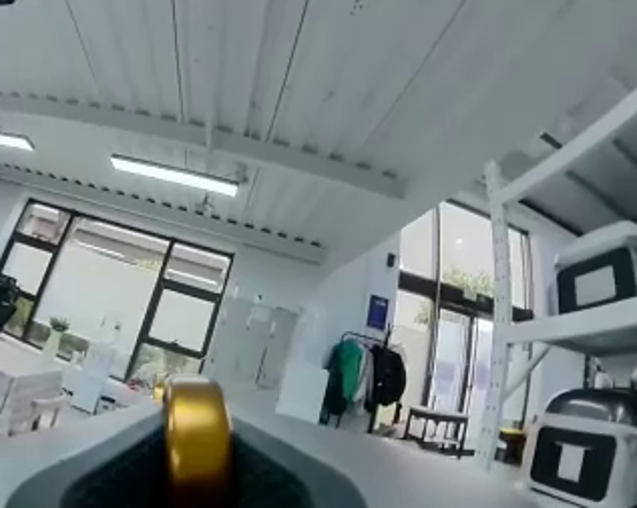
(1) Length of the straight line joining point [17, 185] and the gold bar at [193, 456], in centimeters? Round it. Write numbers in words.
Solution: five hundred nineteen centimetres
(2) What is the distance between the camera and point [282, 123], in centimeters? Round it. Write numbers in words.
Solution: two hundred eleven centimetres
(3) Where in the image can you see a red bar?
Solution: can't see any red bar
